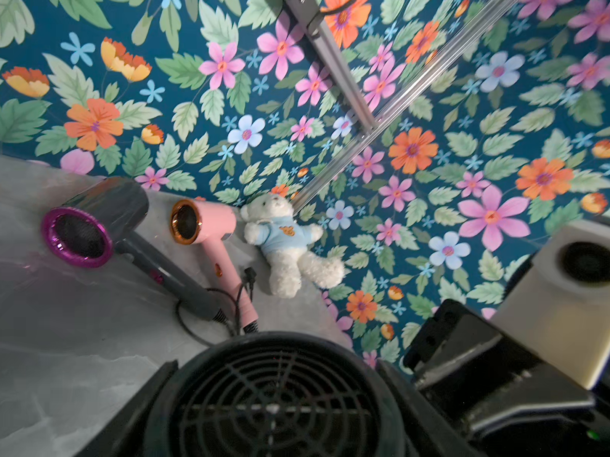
the point at (574, 386) z-depth: 13.4cm
the point at (272, 202) camera distance: 65.2cm
estimated depth of the point at (434, 214): 71.0cm
the point at (565, 303) z distance from camera: 14.6cm
foreground pick, the point at (461, 42) vs the point at (12, 405): the point at (12, 405)
point-to-point distance the point at (565, 303)–the point at (461, 42): 75.2cm
dist the point at (574, 386) to the point at (434, 214): 62.2cm
